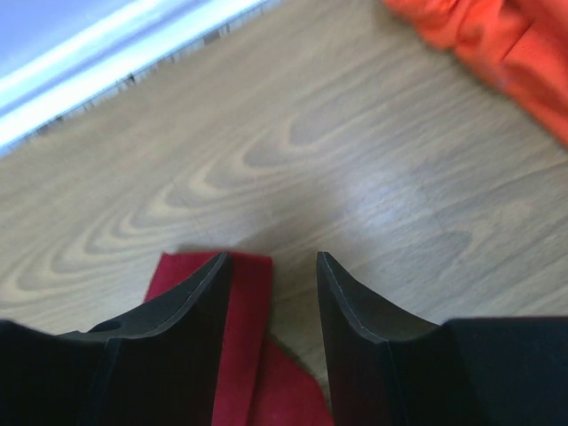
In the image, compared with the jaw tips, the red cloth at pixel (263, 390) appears lower.
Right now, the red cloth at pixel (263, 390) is 6.0 centimetres from the gripper tips.
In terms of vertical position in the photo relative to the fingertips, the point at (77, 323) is further down.
